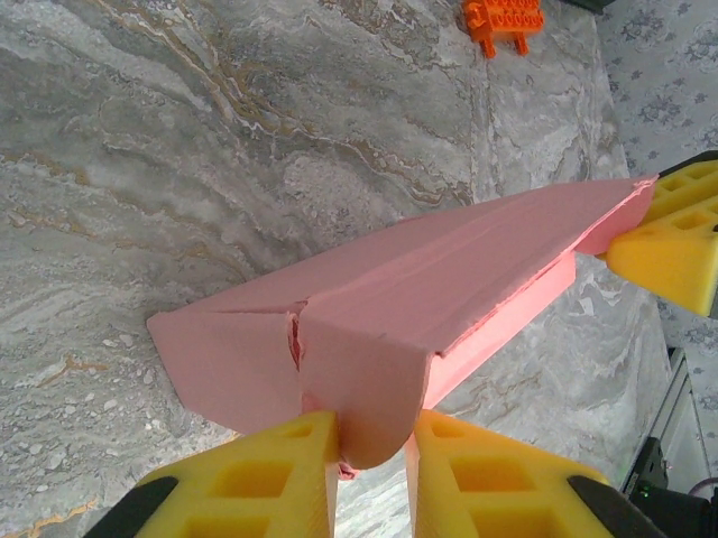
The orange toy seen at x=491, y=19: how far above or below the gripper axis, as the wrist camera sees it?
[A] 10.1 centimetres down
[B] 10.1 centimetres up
[B]
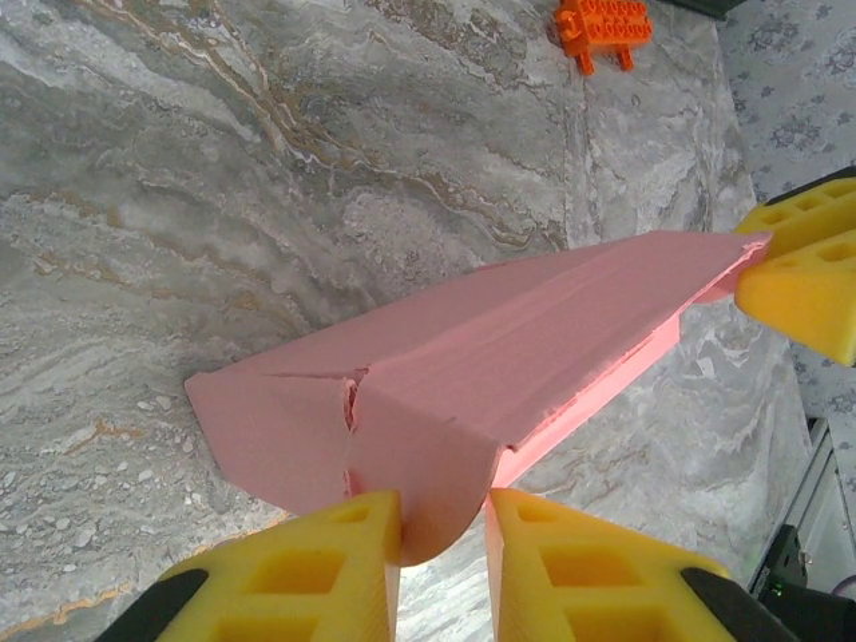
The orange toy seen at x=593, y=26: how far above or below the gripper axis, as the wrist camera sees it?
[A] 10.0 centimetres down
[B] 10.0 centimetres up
[B]
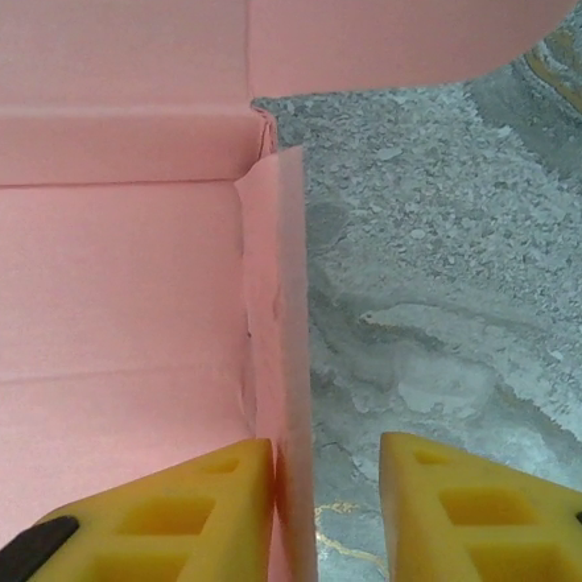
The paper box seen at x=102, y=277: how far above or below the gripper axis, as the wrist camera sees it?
2.0 centimetres up.
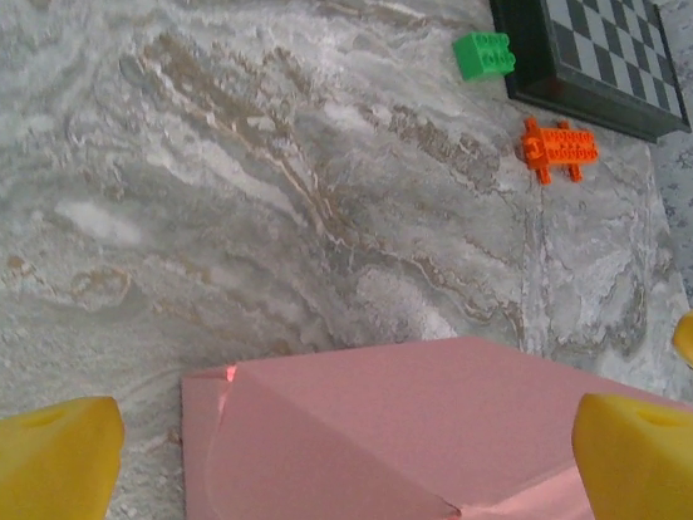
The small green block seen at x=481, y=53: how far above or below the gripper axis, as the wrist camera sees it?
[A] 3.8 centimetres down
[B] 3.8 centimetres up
[B]
